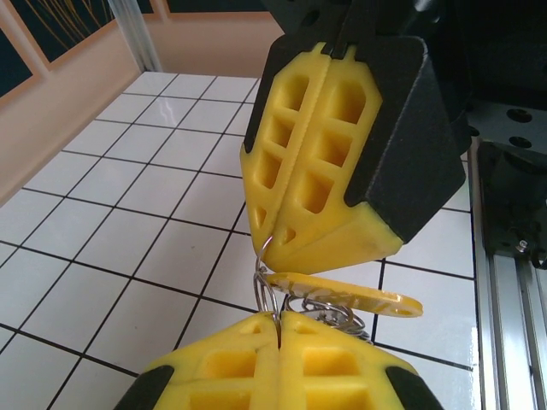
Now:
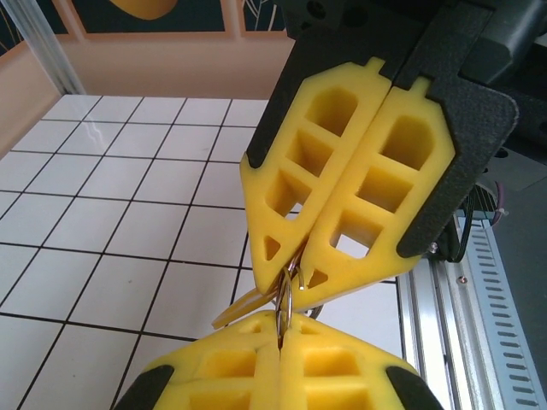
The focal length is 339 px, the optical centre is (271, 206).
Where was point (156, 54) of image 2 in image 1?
[233, 33]
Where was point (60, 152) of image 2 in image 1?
[137, 123]
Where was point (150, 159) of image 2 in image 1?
[219, 134]
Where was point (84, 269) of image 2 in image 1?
[151, 231]
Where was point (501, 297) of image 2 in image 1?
out of view
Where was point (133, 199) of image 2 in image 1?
[201, 170]
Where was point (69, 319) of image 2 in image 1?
[135, 276]
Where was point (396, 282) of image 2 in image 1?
[474, 280]
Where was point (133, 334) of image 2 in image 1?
[192, 298]
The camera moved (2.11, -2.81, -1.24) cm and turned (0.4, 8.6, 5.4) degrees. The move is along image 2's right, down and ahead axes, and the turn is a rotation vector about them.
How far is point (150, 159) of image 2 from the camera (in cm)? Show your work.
In image 1: (219, 134)
Lens distortion: small
Corrected for the turn = (219, 134) rotated by (-0.4, -8.6, -5.4) degrees = (159, 142)
Parallax in y = 142 - 159 = -17 px
Pixels from centre = 142 - 206 = -64 px
Depth = (focal length · move down - pixels from centre · move ahead) / parallax = (339 · (-2.81) - (-64) · (-1.24)) / (-17) = (-952.59 - 79.36) / (-17) = -1031.95 / (-17) = 60.7 cm
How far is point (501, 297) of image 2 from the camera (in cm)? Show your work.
In image 1: out of view, so can't triangulate
Estimated depth ≈ 39.8 cm
